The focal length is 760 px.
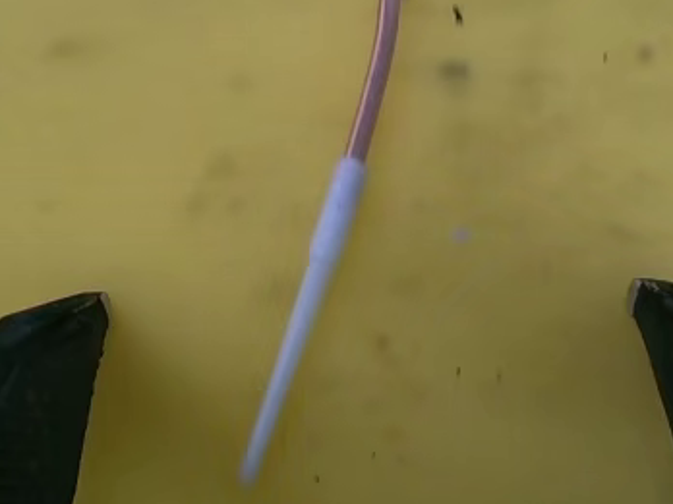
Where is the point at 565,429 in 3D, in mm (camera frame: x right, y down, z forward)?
(29, 23, 99)

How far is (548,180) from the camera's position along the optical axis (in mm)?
108

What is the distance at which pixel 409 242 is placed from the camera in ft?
0.345

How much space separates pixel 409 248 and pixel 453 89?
0.083 ft

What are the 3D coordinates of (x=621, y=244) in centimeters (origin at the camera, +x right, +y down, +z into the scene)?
(3.9, -0.1, 10.6)

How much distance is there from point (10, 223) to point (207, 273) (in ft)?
0.096

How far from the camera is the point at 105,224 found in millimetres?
105

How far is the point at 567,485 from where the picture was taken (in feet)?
0.317

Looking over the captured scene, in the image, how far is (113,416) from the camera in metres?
0.098

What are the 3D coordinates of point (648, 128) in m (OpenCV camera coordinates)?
(0.045, -0.018, 0.111)

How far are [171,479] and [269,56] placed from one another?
6.1 cm

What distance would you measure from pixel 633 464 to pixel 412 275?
0.121 ft

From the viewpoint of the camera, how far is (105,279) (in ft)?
0.338

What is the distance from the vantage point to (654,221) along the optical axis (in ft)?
0.351

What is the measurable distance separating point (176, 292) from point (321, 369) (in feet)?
0.073

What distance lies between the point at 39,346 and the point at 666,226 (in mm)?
83

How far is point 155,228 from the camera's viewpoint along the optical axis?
105mm

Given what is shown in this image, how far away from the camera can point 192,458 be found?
0.097 meters
